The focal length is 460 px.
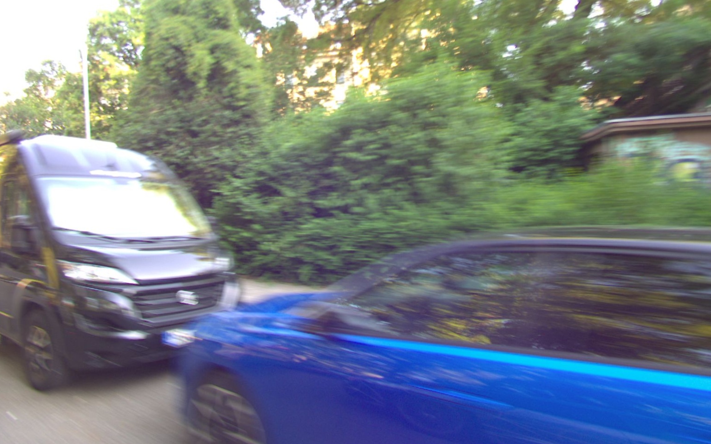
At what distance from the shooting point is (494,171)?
781cm

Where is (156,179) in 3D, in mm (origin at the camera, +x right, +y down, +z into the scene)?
(-2360, -493, 5321)

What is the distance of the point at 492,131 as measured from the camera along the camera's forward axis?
24.9 ft

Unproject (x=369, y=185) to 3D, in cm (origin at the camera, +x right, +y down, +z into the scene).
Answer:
(28, -73, 956)

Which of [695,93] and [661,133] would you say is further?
[695,93]

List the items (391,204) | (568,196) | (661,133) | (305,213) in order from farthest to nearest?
1. (661,133)
2. (305,213)
3. (391,204)
4. (568,196)

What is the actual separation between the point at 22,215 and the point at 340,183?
19.3 feet

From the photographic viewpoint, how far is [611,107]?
14751 millimetres

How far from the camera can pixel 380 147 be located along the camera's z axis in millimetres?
9431

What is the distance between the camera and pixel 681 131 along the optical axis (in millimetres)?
10551

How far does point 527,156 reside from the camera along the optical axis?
1256cm

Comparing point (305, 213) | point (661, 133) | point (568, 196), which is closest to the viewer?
point (568, 196)

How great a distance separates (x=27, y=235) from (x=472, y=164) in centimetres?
685

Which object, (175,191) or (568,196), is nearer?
(175,191)

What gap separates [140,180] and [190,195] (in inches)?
25.3

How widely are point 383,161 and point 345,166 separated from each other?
770 millimetres

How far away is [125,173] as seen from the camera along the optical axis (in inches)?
201

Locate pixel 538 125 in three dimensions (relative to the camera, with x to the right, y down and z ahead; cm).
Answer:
(543, -282, 1436)

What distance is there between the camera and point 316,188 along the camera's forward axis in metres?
10.6

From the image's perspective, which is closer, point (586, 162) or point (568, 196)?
point (568, 196)

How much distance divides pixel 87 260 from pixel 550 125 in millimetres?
11751

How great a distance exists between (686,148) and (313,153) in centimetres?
799

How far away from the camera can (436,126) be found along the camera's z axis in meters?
9.48
